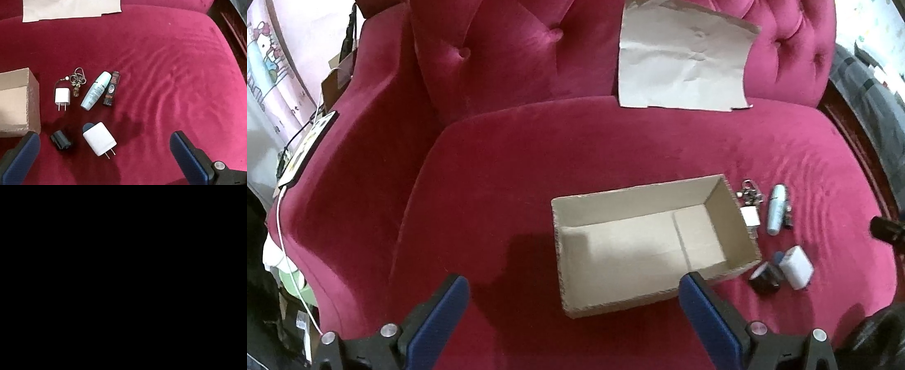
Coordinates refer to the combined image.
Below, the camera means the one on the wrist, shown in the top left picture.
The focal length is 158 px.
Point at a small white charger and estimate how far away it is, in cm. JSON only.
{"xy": [62, 96], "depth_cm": 29.9}
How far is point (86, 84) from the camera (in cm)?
33.5
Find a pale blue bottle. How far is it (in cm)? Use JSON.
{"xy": [96, 93], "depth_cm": 30.7}
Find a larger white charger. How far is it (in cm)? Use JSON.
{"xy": [100, 139], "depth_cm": 26.7}
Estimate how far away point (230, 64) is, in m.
0.399
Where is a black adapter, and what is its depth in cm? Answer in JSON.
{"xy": [61, 141], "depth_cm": 25.6}
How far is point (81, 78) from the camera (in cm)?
33.2
